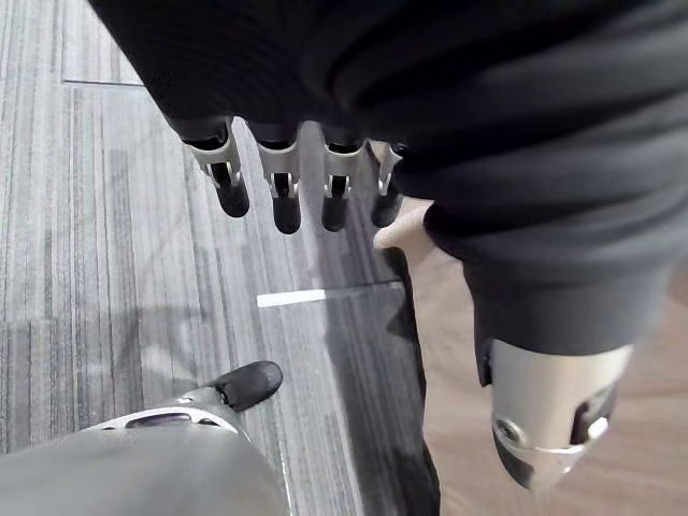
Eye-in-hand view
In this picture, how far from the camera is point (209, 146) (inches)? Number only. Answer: 4.8
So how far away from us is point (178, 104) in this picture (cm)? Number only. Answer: 8.5
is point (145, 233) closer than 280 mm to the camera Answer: no
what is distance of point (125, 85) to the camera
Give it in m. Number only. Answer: 0.713
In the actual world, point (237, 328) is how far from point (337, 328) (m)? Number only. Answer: 0.202
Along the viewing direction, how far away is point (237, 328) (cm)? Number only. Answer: 64.1
